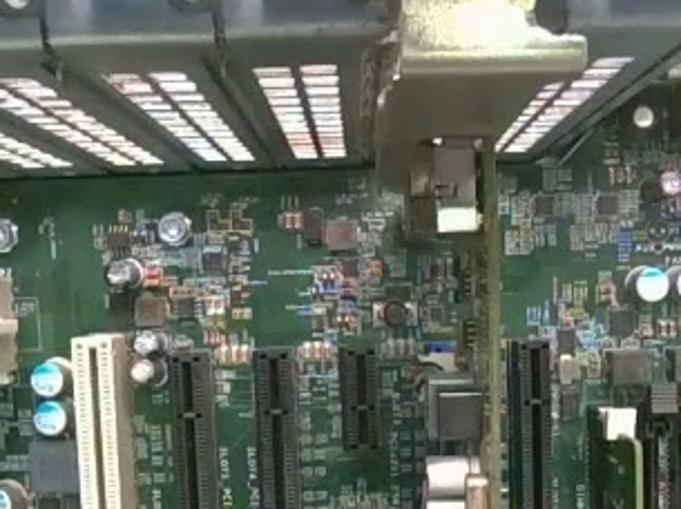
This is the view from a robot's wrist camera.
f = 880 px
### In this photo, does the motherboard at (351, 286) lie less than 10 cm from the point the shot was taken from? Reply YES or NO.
NO

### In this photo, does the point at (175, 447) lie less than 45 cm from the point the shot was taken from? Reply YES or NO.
YES

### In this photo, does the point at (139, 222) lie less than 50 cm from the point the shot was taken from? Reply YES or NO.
YES

